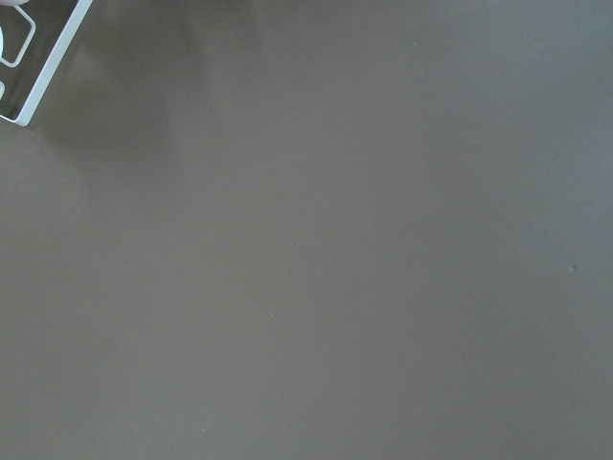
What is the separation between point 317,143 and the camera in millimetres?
386

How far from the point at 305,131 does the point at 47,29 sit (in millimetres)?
240

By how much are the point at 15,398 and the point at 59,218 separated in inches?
6.23

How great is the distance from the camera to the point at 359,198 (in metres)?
0.382

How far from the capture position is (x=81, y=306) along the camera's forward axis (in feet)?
1.258

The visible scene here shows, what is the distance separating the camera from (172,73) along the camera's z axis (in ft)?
1.288

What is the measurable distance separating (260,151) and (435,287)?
0.621ft

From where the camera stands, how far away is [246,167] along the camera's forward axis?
387 millimetres

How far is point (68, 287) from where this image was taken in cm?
38.4

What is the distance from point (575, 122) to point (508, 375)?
22.4cm

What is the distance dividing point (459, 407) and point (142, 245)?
0.302 meters

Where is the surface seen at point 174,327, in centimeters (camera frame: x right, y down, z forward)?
(-11.3, 8.1, 38.1)

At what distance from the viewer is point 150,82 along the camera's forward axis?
393mm

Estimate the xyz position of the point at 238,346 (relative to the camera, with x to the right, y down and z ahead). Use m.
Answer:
(-0.059, 0.097, 0.379)

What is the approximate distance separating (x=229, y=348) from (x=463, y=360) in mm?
197

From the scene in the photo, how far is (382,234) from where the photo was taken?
380 mm

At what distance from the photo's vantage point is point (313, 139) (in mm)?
387

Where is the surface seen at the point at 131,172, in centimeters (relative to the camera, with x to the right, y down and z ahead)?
(-15.3, -5.3, 38.9)
